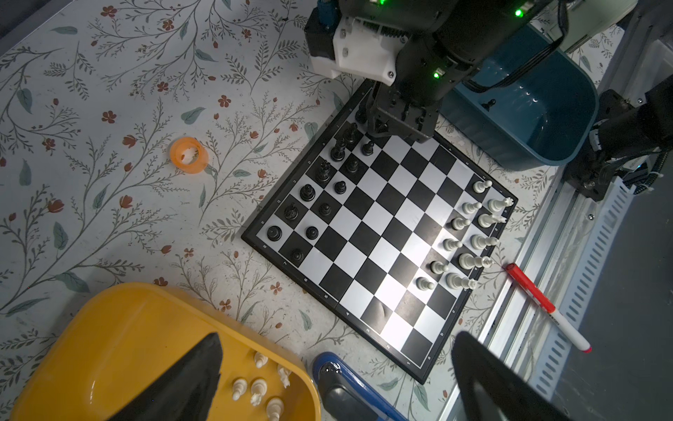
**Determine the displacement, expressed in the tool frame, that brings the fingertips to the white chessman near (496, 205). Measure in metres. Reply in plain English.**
The gripper should go 0.231 m right, 0.057 m down and 0.239 m forward.

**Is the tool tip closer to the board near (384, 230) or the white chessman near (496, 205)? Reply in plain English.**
The board is closer.

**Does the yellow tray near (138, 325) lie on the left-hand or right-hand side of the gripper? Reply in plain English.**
It's left for the yellow tray.

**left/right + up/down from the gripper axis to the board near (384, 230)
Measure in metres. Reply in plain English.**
Aligning the claw with the board near (384, 230) in the tool frame takes 0.067 m right and 0.076 m down.

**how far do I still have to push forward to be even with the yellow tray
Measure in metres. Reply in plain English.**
Something like 0.128 m.

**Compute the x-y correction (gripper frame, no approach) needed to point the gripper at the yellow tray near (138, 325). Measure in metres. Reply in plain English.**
The sideways and vertical offset from the gripper's axis to the yellow tray near (138, 325) is 0.224 m left and 0.143 m down.

